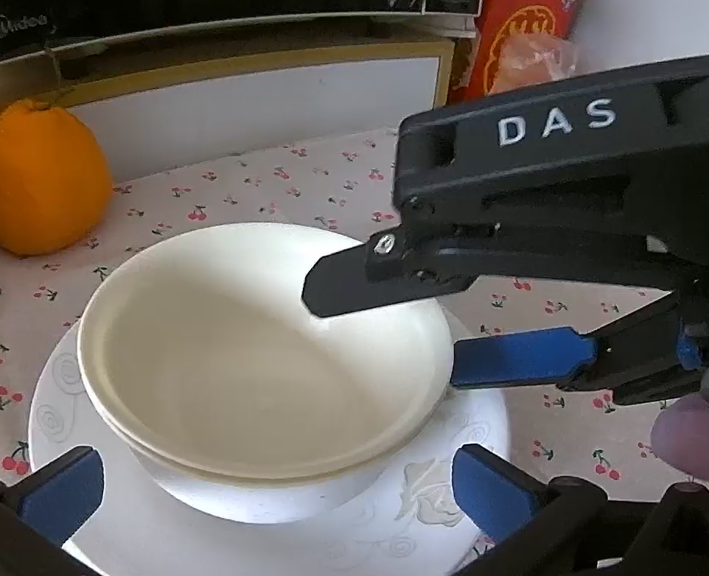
Operator: How far would I have to move to get from the spot at (594, 244) to the spot at (250, 419) in a straight line, in mm? Answer in a sentence.
Robot: Measured in 3D, the distance from the spot at (594, 244) to the spot at (250, 419) is 112 millimeters.
Operator: Depth-wise, the spot at (250, 419) or the spot at (232, 79): which comes first? Answer in a sentence.
Robot: Between the spot at (250, 419) and the spot at (232, 79), the one that comes first in depth is the spot at (250, 419).
Operator: The spot at (213, 157) is how far from the spot at (232, 79), in mm? Answer in a sentence.
Robot: A string stretched from the spot at (232, 79) to the spot at (213, 157) would measure 68 millimeters.
Operator: Would you say the spot at (601, 126) or the spot at (213, 157) is farther from the camera? Answer in a sentence.
Robot: Of the spot at (601, 126) and the spot at (213, 157), the more remote from the camera is the spot at (213, 157).
Operator: Give me the depth of the spot at (438, 187). [mm] Answer in a sentence.
Robot: The camera is separated from the spot at (438, 187) by 88 millimeters.
Operator: Tell me the distance from the camera to the spot at (619, 534). [mm] Answer in a sentence.
Robot: In camera coordinates, the spot at (619, 534) has a depth of 82 millimeters.
Operator: how far away is the spot at (594, 244) from the camera in this shot
[mm] Answer in a sentence.
Robot: Relative to the camera, the spot at (594, 244) sits at a depth of 95 millimeters.
